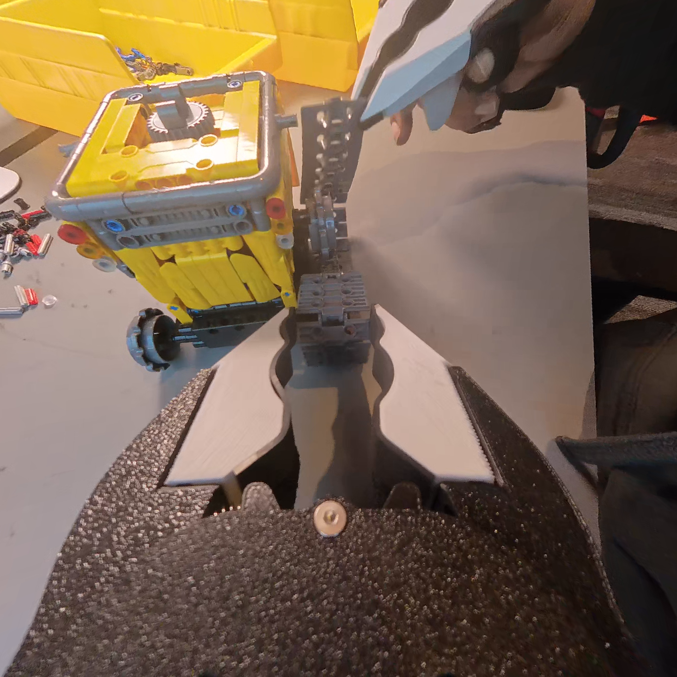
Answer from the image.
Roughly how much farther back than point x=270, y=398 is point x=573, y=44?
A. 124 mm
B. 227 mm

A

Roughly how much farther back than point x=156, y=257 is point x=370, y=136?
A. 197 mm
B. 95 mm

A

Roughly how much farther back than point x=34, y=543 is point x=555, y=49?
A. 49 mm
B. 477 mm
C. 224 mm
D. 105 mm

A

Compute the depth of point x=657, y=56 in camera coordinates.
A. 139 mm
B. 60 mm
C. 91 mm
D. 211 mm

D

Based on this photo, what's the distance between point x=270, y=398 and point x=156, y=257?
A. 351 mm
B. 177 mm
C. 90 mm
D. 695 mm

C

